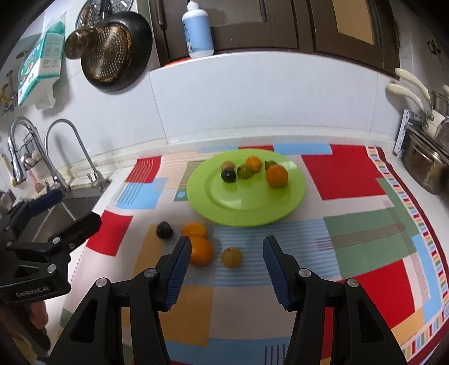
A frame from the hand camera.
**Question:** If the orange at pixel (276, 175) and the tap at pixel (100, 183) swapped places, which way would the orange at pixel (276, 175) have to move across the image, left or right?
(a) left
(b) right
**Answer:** a

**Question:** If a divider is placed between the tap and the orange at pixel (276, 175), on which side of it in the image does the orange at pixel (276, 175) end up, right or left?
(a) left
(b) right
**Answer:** b

